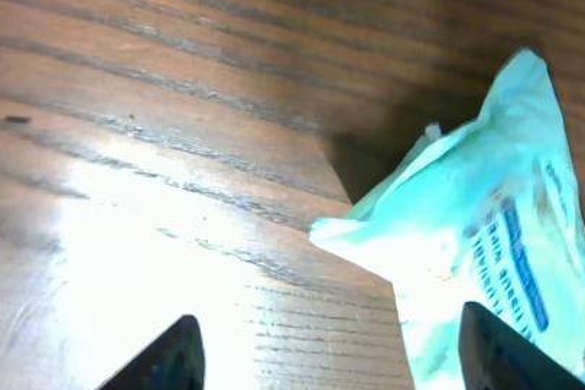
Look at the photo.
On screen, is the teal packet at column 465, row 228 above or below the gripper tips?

above

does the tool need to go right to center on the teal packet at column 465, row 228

yes

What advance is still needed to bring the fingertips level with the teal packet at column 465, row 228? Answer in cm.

3.8 cm

